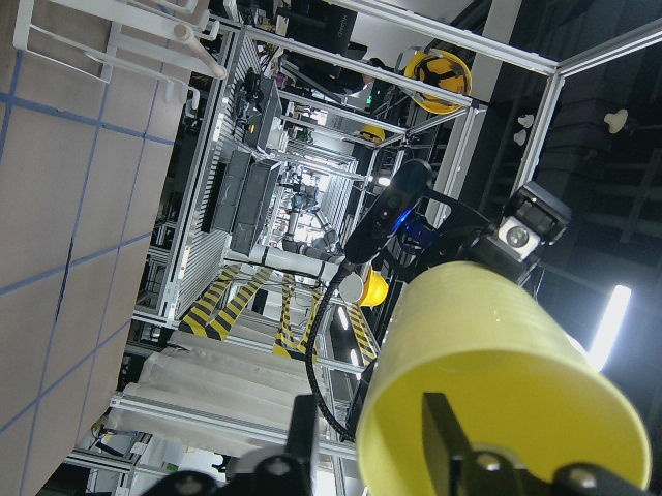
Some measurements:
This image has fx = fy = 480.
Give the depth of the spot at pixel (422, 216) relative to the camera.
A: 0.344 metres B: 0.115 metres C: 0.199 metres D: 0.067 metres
A
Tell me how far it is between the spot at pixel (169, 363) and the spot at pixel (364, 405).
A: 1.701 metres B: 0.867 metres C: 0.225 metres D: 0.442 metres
A
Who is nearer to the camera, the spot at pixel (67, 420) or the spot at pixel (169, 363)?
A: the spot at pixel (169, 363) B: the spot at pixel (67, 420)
B
